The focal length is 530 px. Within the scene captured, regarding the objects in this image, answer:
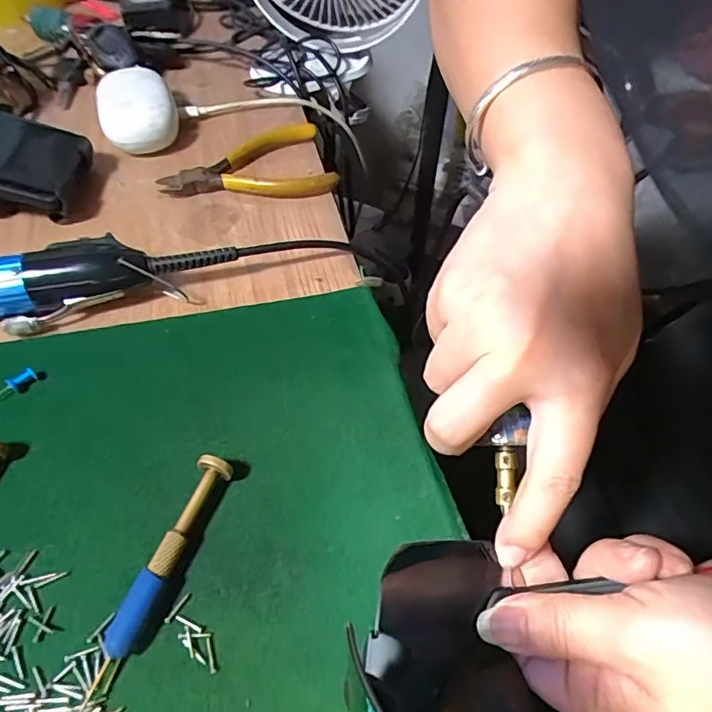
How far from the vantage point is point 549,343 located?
0.570ft

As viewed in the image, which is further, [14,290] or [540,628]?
[14,290]

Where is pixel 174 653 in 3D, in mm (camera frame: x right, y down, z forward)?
(-67, 111, 196)

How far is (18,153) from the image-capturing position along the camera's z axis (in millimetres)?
383

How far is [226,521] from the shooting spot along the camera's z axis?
0.743 ft

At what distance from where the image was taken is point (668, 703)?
0.16m

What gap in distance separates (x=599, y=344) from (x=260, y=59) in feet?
1.43

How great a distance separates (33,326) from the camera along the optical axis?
28.4 centimetres

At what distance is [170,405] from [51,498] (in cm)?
6.4

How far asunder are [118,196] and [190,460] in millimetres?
222

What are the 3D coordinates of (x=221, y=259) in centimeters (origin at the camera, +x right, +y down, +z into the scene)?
(-7.7, -5.5, 30.2)

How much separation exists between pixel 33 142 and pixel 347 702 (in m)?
0.41

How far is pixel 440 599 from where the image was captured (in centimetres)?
20.3

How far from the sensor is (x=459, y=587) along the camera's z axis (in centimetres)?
20.5

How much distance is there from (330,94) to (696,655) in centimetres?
46.8

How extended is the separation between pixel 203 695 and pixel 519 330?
16.9cm

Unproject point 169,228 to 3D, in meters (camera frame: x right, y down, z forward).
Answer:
(-0.123, -0.084, 0.347)

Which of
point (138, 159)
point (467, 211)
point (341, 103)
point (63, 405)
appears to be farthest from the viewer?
point (467, 211)

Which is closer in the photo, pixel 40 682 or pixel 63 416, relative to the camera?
pixel 40 682

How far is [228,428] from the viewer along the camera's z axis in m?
0.25

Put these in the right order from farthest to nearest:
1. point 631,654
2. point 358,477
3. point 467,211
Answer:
point 467,211 → point 358,477 → point 631,654

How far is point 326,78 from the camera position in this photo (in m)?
0.46

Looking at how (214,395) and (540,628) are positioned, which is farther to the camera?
(214,395)
